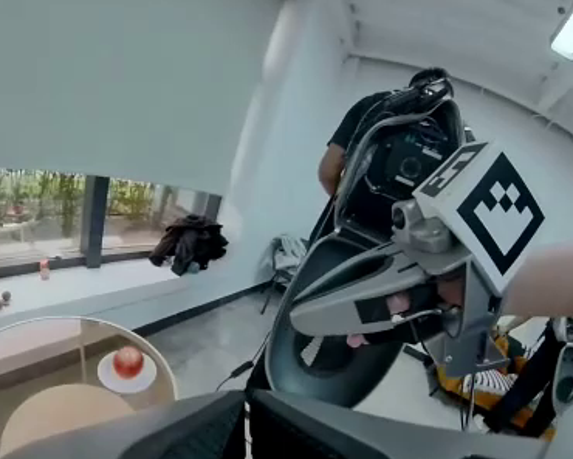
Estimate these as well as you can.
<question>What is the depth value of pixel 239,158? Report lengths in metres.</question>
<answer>Measured from the camera, pixel 239,158 is 1.860 m away.</answer>
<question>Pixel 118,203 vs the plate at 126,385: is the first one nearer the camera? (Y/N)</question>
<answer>N.</answer>
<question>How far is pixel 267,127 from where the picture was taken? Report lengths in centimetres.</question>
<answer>The estimated depth of pixel 267,127 from the camera is 177.1 cm.</answer>
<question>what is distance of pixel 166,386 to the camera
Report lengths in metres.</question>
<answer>Pixel 166,386 sits 0.480 m from the camera.</answer>
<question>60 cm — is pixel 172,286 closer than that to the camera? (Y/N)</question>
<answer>N.</answer>
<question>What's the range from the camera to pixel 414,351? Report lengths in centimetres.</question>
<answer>The camera is separated from pixel 414,351 by 231.0 cm.</answer>
